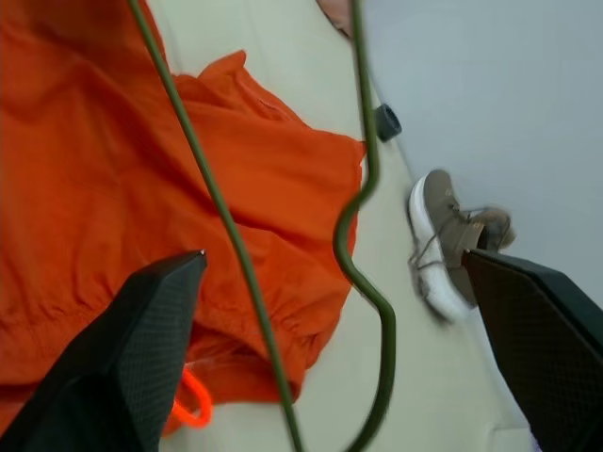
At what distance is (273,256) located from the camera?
11.04 inches

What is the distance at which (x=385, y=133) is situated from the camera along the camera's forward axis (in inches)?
25.56

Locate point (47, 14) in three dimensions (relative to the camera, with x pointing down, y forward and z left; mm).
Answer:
(-134, 231, 157)

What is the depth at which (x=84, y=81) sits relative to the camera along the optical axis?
0.767 feet

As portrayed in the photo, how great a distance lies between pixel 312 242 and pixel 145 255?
14.7 centimetres

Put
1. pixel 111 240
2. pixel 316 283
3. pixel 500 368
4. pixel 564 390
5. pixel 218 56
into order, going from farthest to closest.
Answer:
1. pixel 218 56
2. pixel 316 283
3. pixel 111 240
4. pixel 500 368
5. pixel 564 390

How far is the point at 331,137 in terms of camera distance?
417 millimetres

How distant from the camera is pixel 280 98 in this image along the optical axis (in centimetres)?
43.6

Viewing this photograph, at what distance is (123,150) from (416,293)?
1.363ft

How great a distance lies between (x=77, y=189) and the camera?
8.00 inches

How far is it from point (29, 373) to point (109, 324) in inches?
4.56

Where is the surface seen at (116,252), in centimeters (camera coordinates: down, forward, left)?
(1.4, 19.9, 9.7)

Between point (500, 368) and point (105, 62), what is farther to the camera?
point (105, 62)

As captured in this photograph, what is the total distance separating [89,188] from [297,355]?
164 millimetres

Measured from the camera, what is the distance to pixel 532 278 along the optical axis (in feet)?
0.244

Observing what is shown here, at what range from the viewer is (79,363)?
2.26 inches

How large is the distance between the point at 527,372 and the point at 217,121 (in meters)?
0.287

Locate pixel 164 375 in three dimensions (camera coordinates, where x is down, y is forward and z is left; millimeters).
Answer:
(30, 73, 26)

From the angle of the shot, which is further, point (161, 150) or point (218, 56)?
point (218, 56)

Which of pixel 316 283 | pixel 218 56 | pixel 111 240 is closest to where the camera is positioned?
pixel 111 240

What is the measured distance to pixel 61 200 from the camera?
0.192 metres

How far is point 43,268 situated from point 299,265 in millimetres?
167

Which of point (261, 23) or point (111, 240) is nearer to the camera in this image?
point (111, 240)
